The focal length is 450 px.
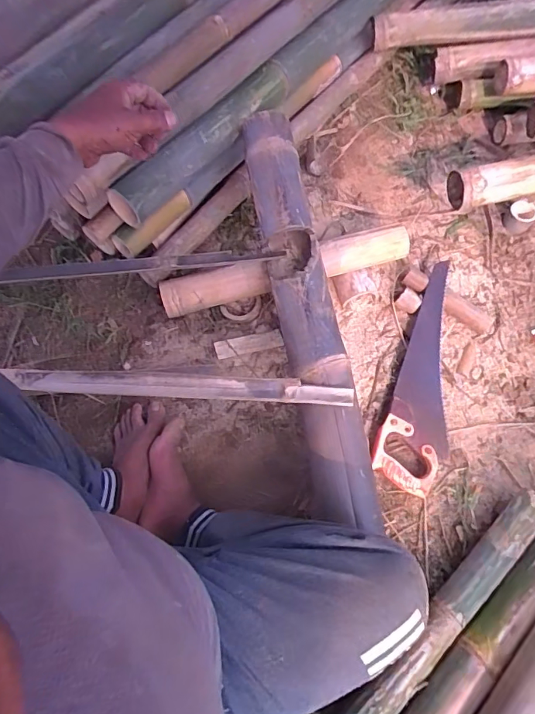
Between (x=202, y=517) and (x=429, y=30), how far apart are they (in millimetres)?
1221

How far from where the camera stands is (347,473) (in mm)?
685

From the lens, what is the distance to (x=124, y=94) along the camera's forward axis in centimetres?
48.4

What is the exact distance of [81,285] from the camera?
923 mm

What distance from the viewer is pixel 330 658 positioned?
1.641ft

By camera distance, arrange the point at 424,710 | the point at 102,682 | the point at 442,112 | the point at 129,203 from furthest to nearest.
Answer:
the point at 442,112 → the point at 129,203 → the point at 424,710 → the point at 102,682

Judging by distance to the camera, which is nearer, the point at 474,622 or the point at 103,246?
the point at 474,622

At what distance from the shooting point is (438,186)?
108.4cm

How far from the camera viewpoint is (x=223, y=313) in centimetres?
90.6

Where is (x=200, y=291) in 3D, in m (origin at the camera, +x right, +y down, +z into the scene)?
(-0.126, -0.124, 0.844)

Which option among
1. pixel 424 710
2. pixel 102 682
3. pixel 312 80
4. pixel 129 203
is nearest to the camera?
pixel 102 682

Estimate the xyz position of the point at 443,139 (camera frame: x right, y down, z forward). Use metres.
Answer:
(0.466, -0.575, 1.190)

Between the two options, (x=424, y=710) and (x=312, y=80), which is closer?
(x=424, y=710)

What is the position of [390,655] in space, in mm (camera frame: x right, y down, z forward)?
(141, 343, 517)

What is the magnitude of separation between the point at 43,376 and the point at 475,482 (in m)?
0.778

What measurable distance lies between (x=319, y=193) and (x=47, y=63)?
595mm

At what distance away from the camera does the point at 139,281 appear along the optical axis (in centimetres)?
93.9

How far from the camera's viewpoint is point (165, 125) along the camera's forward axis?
521 mm

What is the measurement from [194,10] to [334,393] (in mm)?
772

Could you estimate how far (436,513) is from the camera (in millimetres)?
784

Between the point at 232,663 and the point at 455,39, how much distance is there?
54.13 inches

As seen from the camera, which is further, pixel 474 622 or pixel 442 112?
pixel 442 112

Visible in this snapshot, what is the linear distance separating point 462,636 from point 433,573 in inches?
3.83
